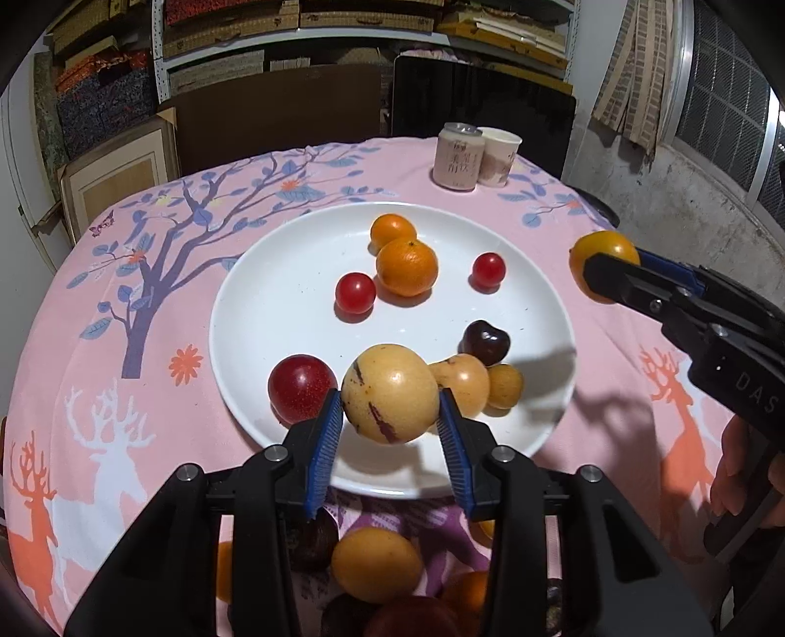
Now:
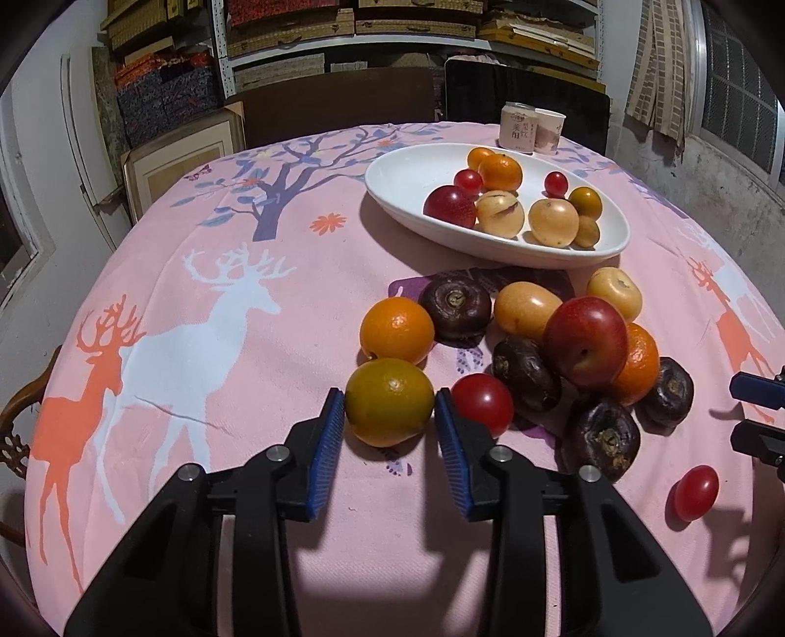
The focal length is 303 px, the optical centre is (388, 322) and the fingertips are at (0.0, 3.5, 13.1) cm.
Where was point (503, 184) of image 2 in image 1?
[406, 288]
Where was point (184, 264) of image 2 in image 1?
[67, 413]
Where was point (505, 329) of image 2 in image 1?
[342, 584]
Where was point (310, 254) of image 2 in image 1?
[167, 418]
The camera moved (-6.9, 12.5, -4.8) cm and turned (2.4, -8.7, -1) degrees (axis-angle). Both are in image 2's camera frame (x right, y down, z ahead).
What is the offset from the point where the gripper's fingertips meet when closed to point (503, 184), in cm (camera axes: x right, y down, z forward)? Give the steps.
Match in image 1: (406, 288)
Lens distortion: too large to triangulate
Estimated depth ≈ 26.6 cm
Right of the camera ≈ 11.6 cm
Down from the camera ≈ -13.9 cm
From the fingertips = (right, down, depth) − fingertips = (11.6, -13.9, 26.6) − (0.0, 3.5, 13.1) = (11.6, -17.4, 13.5) cm
Between the fingers? no
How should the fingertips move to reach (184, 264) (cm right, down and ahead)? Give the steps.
Match in image 1: (67, 413)
Lens distortion: too large to triangulate
Estimated depth ≈ 21.4 cm
Right of the camera ≈ -17.5 cm
Down from the camera ≈ -5.0 cm
From the fingertips = (right, down, depth) − fingertips = (-17.5, -5.0, 21.4) − (0.0, 3.5, 13.1) = (-17.5, -8.5, 8.3) cm
Between the fingers? no
